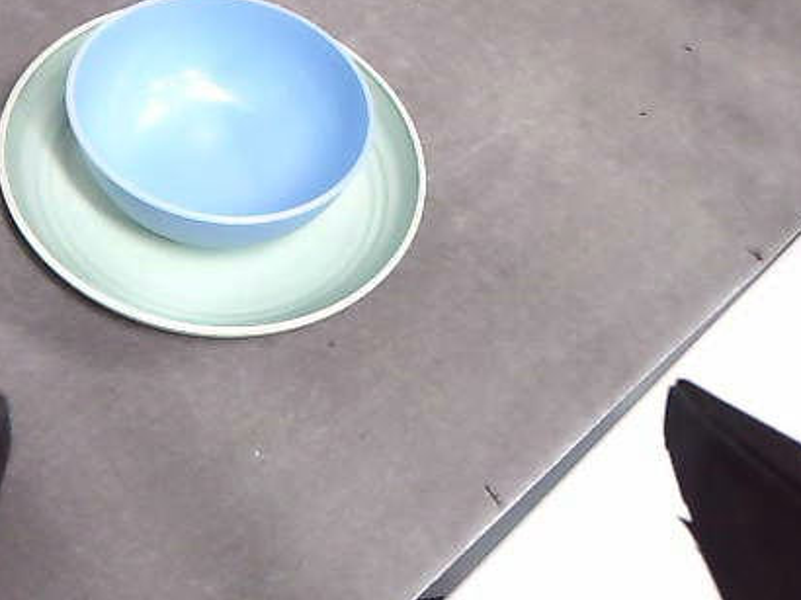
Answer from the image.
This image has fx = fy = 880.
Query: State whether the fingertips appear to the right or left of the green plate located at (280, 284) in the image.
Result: Right.
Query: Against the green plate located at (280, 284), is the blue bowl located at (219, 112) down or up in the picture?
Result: Up.
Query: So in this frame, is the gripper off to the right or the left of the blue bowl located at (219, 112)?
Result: Right.
